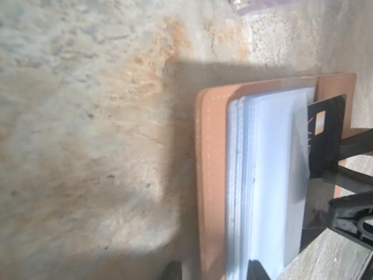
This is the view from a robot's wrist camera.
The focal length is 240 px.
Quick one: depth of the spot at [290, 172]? 11.1 cm
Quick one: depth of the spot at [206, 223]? 8.6 cm
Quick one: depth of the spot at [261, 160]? 9.5 cm
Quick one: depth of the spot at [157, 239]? 8.6 cm
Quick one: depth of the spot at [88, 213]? 7.1 cm
